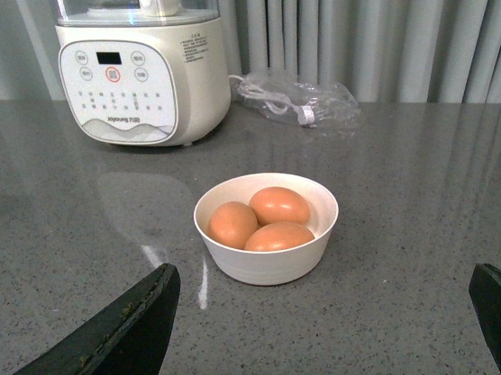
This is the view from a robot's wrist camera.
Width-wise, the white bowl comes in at 108 mm.
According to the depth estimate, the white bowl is 261 mm from the camera.
